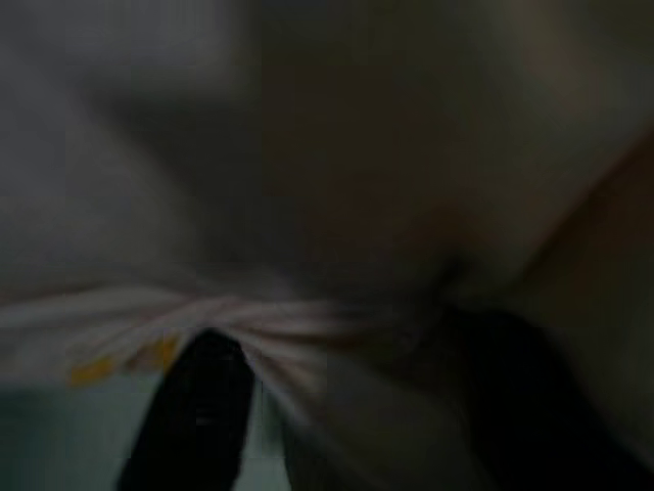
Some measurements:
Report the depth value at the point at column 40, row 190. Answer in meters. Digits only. 0.069
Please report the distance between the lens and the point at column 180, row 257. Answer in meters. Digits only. 0.081
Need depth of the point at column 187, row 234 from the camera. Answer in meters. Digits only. 0.077
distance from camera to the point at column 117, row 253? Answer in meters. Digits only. 0.080
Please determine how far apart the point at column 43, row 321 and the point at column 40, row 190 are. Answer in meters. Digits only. 0.042
